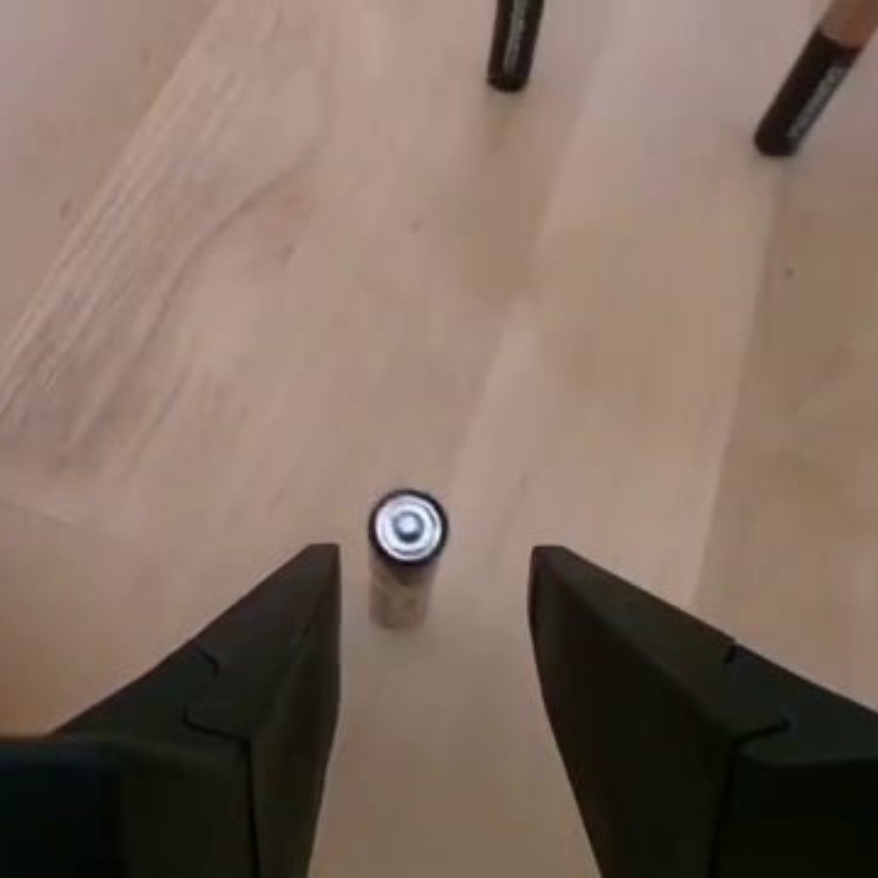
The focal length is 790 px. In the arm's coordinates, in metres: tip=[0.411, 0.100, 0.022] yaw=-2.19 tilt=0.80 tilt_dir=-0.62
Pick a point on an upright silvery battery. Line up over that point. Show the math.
Upright silvery battery: pixel (406, 559)
Going straight down, the gripper lands at: (448, 585)
Error right in the image ≈ -0.007 m
Error up in the image ≈ -0.001 m
Image right, in the arm's axes = (cos(yaw), sin(yaw)) = (cos(-2.19), sin(-2.19)) = (-0.580, -0.814)
Image up, in the arm's axes = (-sin(yaw), cos(yaw)) = (0.814, -0.580)
Move = error right · image right + error up · image up = -0.007 · (-0.580, -0.814) + (-0.001) · (0.814, -0.580) = (0.003, 0.006) m
New position = tip + move = (0.411, 0.100) + (0.003, 0.006) = (0.414, 0.106) m
Distance to move = √(0.003² + 0.006²) = 0.007 m
Already lined up (within 0.02 m)? 0.007 < 0.02, so yes
